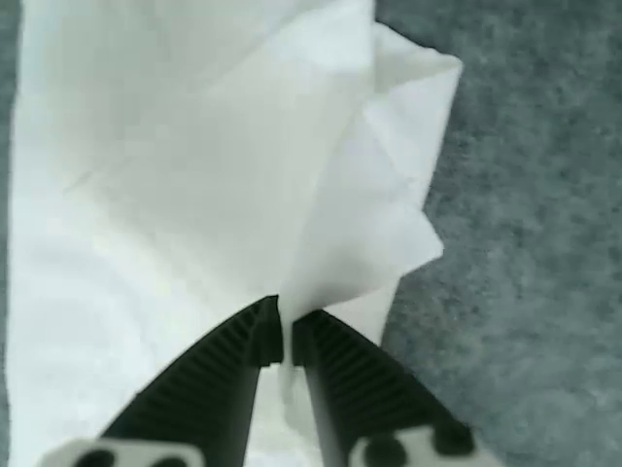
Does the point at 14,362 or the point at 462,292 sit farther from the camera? point at 14,362
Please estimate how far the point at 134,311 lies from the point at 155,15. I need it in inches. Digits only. 4.4
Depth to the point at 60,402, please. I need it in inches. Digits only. 7.8
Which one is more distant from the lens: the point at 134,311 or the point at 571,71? point at 134,311
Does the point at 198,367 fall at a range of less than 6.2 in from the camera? yes
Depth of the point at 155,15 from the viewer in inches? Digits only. 5.8
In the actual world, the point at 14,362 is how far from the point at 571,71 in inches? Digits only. 9.7
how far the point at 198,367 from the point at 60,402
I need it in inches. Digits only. 5.4
